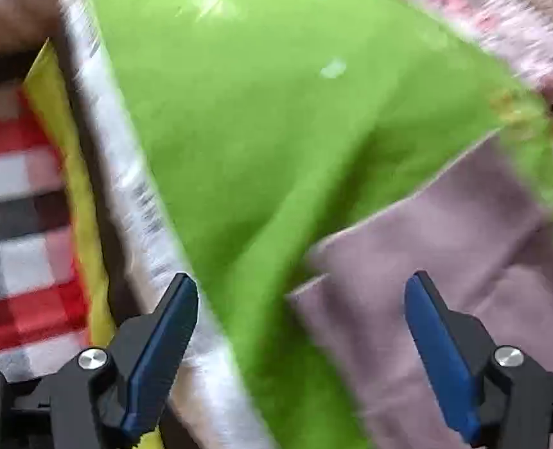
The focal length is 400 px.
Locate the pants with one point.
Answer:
(434,274)

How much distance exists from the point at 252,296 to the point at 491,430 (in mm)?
109

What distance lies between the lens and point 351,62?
0.769 ft

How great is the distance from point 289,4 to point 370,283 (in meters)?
0.226

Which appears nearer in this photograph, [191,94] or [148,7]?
[191,94]

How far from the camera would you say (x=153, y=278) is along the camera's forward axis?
0.533 ft

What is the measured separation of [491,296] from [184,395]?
0.475 feet

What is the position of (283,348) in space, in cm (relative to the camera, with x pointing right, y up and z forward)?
(0.2, -5.0, 15.6)

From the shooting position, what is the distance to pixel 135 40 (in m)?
0.213

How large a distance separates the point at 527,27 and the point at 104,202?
1153 millimetres

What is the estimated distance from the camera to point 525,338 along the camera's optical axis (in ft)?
0.526

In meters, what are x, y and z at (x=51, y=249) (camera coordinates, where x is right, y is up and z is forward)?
(-0.171, -0.023, 0.267)

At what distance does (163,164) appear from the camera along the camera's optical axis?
0.177 metres

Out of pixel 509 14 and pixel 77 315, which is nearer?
pixel 77 315

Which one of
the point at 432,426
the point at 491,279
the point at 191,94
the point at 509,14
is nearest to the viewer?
the point at 432,426

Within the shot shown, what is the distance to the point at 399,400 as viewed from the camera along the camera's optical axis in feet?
0.451

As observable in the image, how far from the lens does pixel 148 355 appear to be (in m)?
0.087

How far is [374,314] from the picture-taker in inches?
5.94
